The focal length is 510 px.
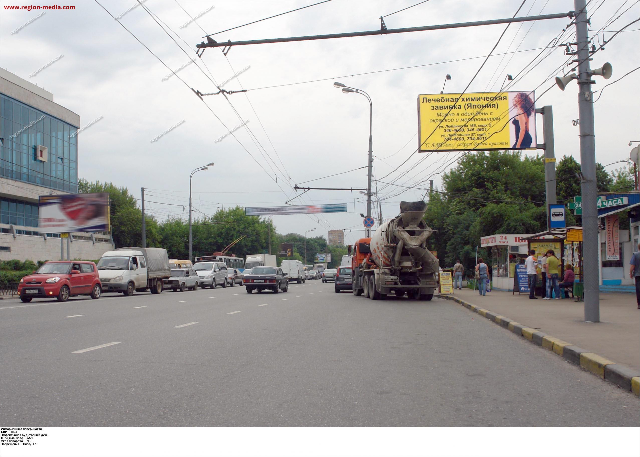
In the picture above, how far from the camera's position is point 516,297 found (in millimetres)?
18594

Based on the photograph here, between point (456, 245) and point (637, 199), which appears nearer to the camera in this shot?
point (637, 199)

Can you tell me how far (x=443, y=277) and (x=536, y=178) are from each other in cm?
2522

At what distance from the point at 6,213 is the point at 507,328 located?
139 feet

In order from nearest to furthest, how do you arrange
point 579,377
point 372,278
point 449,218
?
point 579,377 < point 372,278 < point 449,218

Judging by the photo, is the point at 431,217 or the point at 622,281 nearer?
the point at 622,281

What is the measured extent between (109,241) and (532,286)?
4844 centimetres

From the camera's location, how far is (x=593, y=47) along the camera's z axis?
8.48m

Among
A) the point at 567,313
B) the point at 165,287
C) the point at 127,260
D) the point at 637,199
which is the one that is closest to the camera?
the point at 567,313

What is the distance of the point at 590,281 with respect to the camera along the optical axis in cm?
898

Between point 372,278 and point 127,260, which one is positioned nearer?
point 372,278

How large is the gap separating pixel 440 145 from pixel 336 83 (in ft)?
28.8

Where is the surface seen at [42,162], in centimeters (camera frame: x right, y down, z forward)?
(-2482, -589, 4559)

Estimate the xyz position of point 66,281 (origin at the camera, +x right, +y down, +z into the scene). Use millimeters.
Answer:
(-9892, 2080, 19875)

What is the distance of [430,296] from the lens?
66.2ft

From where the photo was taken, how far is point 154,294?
1022 inches

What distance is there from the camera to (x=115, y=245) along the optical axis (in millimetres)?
60938

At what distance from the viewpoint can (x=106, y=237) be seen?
55031 mm

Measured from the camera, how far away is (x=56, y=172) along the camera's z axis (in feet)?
157

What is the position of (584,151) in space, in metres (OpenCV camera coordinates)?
(4.85, -1.41, 9.38)

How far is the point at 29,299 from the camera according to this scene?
1931cm

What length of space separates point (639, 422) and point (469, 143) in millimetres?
19924

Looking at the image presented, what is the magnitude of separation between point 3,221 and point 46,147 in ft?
29.8
